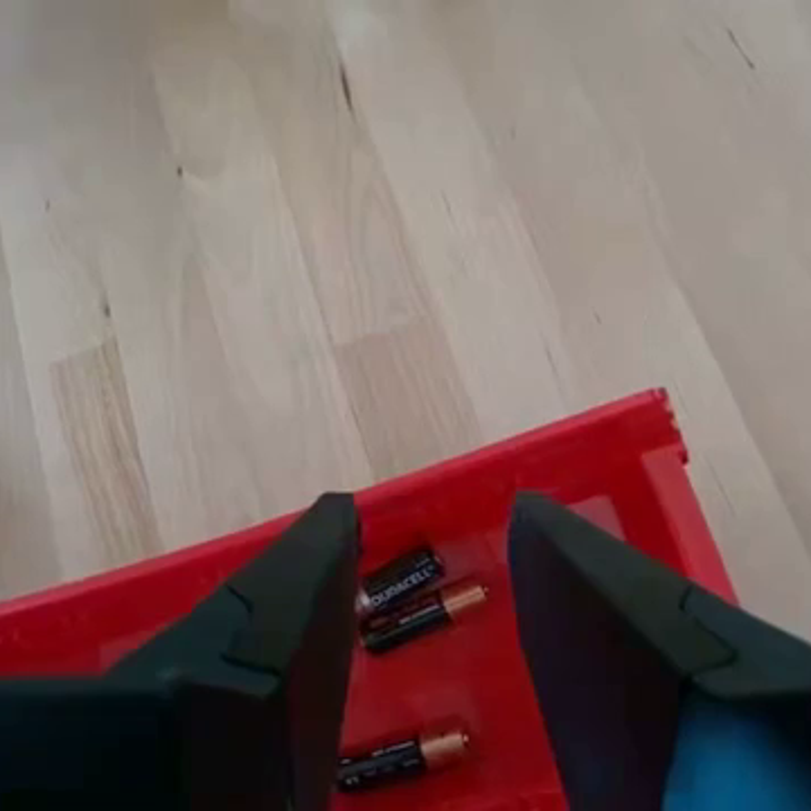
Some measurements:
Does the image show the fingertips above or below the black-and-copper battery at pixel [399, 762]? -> Above
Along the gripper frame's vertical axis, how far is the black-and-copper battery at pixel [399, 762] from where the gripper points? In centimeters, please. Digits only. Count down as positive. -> 15.7
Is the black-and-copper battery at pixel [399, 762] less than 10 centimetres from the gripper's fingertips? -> No
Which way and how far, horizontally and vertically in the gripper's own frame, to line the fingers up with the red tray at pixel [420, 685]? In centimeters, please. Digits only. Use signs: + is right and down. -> [0.8, 13.8]
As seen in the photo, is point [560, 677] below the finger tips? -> Yes
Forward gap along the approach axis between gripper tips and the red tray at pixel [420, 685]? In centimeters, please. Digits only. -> 12.3
